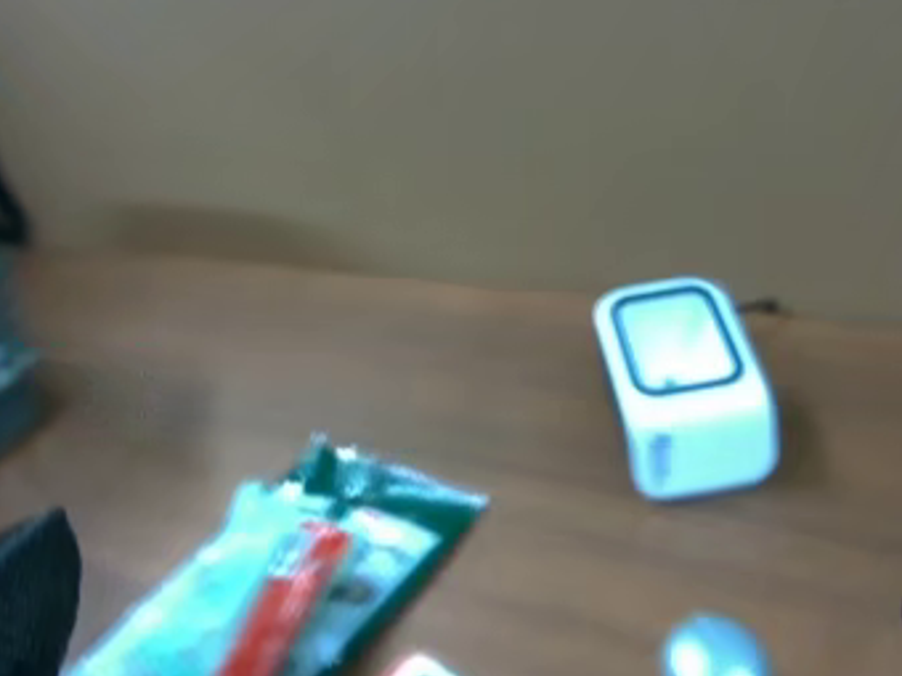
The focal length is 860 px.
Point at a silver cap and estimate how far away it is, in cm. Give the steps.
Location: (717, 669)
Opposite edges: (661, 668), (768, 668)
Size in pixels = 768 - 661 = 107 px
Real size ≈ 3.1 cm
Depth = focal length × real size / size in pixels = 860 × 3.1 / 107 = 24.9 cm
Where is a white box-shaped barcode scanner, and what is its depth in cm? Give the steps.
Location: (693, 396)
Opposite edges: (665, 282), (716, 491)
Size in pixels = √((716 - 665)² + (491 - 282)²) = 215 px
Real size ≈ 14.0 cm
Depth = focal length × real size / size in pixels = 860 × 14.0 / 215 = 56.0 cm
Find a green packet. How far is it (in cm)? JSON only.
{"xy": [404, 512], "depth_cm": 54.2}
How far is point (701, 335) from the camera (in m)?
0.56
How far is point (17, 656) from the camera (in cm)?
8.3
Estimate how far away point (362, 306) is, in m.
0.81
